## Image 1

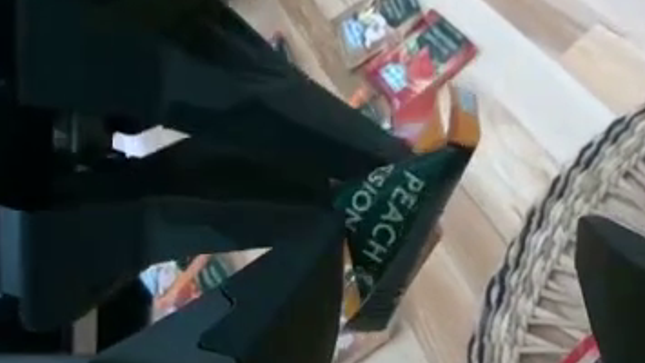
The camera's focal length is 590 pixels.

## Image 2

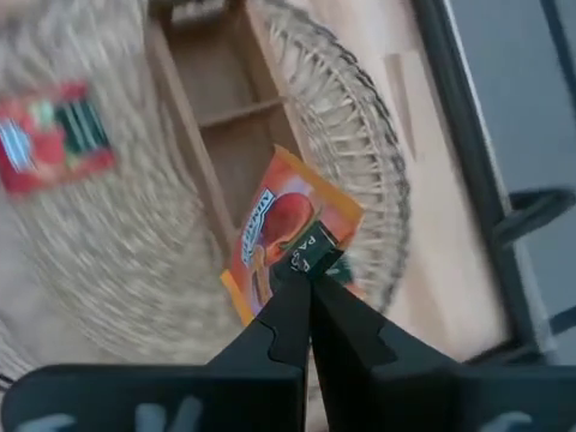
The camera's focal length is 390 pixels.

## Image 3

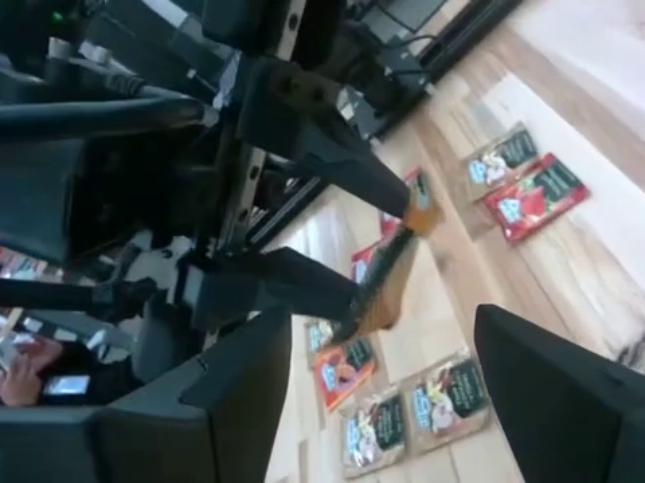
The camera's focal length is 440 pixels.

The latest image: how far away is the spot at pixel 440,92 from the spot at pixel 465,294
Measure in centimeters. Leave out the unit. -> 32
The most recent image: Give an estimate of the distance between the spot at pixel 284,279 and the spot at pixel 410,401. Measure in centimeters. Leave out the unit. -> 25
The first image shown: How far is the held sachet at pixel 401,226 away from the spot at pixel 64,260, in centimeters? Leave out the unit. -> 7
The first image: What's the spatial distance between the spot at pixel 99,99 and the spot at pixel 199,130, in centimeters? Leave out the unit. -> 2
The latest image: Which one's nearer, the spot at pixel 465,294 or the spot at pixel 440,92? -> spot at pixel 465,294
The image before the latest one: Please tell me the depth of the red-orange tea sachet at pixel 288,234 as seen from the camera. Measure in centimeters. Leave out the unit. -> 13
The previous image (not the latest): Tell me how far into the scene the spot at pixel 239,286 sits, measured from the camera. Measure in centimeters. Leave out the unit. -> 15
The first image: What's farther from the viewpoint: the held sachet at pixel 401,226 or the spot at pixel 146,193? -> spot at pixel 146,193
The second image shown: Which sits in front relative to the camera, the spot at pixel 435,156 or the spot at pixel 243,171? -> spot at pixel 243,171
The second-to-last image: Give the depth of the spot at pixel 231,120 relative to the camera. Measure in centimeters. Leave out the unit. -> 27
